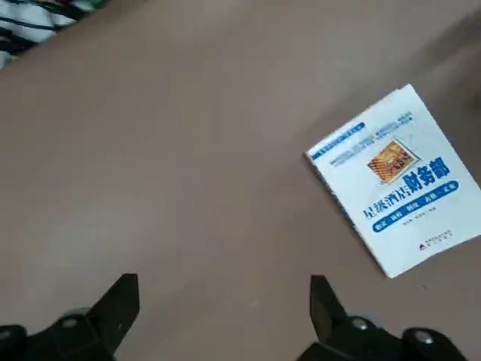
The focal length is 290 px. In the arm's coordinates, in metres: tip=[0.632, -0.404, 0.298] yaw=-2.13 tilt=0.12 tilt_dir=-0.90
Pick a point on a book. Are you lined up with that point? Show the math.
Book: at (408, 195)
Where the gripper would land: (232, 214)
Gap right in the picture: about 0.261 m
Gap up in the picture: about 0.029 m
Picture right, in the arm's axes = (cos(yaw), sin(yaw)) = (cos(-2.13), sin(-2.13)) = (-0.531, -0.848)
Picture up, in the arm's axes = (-sin(yaw), cos(yaw)) = (0.848, -0.531)
Move = gap right * picture right + gap up * picture up = 0.261 * (-0.531, -0.848) + 0.029 * (0.848, -0.531) = (-0.114, -0.237) m
Goal = tip + move = (0.632, -0.404) + (-0.114, -0.237) = (0.518, -0.641) m
Distance to move = sqrt((-0.114)^2 + (-0.237)^2) = 0.263 m
Lined up (within 0.02 m)? 0.263 >= 0.02, so no
